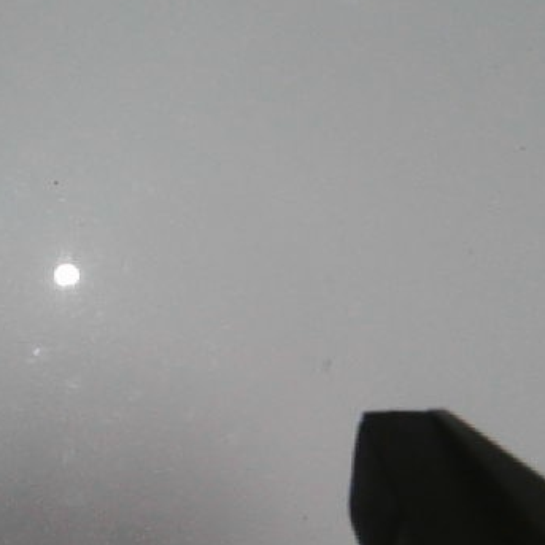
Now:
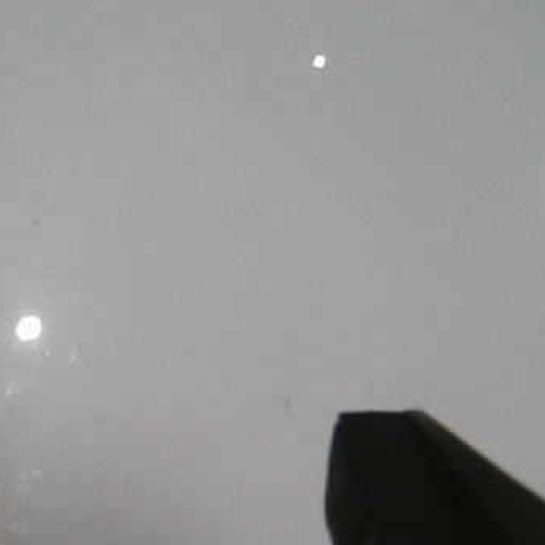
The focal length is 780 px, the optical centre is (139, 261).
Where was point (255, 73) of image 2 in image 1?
[281, 12]
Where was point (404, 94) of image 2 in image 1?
[443, 26]
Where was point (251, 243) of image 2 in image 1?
[282, 195]
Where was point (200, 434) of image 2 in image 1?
[233, 398]
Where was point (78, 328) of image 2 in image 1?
[102, 291]
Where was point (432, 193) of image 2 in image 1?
[476, 132]
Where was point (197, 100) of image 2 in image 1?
[221, 44]
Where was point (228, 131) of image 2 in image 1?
[254, 75]
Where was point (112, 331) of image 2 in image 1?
[137, 293]
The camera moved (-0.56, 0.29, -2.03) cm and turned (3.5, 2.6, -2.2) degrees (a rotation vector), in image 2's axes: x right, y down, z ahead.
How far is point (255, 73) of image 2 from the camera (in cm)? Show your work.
Same point in image 1: (281, 12)
Lens distortion: small
With the camera's turn undone = (281, 12) rotated by (-3.5, -2.6, 2.2) degrees = (251, 70)
Shift in x = 251 - 255 = -4 px, too small to triangulate
Depth by eye ≈ 56.5 cm
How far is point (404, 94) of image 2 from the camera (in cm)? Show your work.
Same point in image 1: (443, 26)
Lens distortion: small
With the camera's turn undone = (443, 26) rotated by (-3.5, -2.6, 2.2) degrees = (406, 91)
Shift in y = 91 - 94 = -3 px, too small to triangulate
Depth by eye ≈ 55.6 cm
